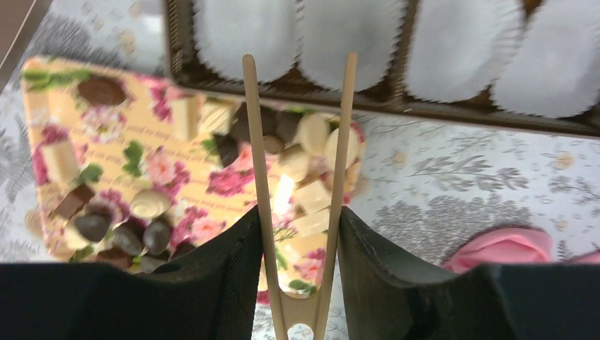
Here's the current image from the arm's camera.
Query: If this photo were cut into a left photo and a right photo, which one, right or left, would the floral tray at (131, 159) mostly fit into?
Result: left
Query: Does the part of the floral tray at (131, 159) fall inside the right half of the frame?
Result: no
